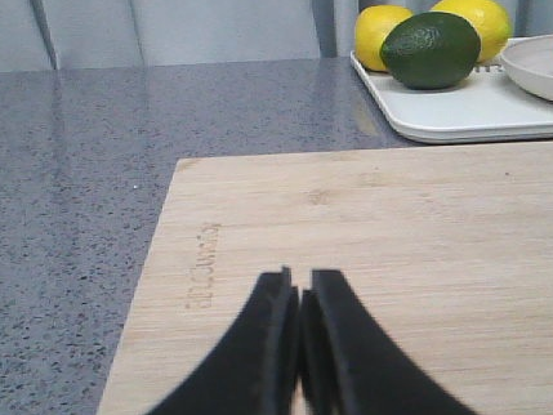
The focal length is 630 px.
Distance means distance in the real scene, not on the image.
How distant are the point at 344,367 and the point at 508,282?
0.186 metres

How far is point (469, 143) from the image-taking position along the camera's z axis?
427 millimetres

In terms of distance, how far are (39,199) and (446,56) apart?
12.85 inches

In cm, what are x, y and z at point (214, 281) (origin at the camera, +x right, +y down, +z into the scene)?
(-2.5, 3.0, 26.2)

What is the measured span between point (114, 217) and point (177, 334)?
0.461ft

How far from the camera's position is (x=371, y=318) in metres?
0.101

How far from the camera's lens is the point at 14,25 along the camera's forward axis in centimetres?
64.3

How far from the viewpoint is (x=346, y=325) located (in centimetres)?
9.9

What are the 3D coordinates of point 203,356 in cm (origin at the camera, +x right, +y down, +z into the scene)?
(-2.5, 5.0, 22.0)

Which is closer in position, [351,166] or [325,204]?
[325,204]

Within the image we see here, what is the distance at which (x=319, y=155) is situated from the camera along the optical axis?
1.248ft

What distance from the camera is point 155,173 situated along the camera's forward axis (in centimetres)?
41.0

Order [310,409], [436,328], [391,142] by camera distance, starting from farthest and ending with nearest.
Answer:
[391,142] → [436,328] → [310,409]

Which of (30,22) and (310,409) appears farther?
(30,22)

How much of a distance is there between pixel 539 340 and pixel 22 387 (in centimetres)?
18.3

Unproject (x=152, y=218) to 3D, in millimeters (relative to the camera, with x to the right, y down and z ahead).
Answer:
(-68, 6, 352)

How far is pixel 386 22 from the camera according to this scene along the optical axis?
1.874ft

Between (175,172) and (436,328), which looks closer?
(436,328)

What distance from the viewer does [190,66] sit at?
0.673 m

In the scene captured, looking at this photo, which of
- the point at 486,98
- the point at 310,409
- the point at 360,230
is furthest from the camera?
the point at 486,98

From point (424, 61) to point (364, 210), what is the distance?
24.2 centimetres

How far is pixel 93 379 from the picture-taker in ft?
0.781

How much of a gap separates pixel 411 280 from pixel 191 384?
185mm
